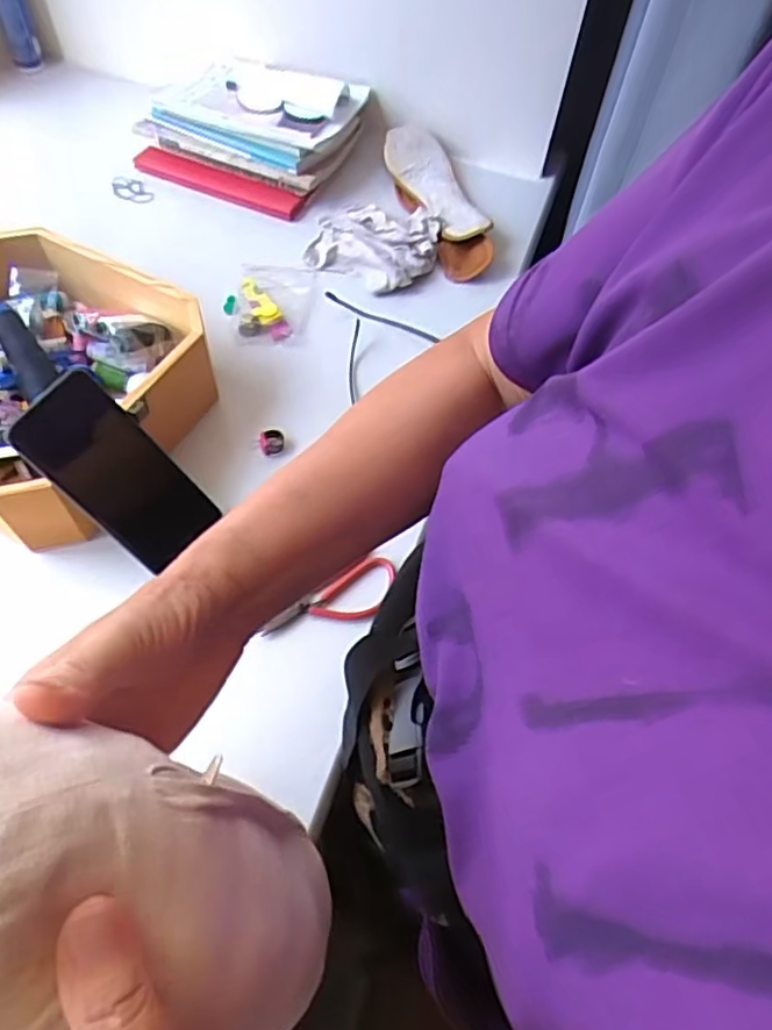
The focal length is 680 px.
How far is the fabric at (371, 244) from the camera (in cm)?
76.1
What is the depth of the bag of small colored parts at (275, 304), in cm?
71.6
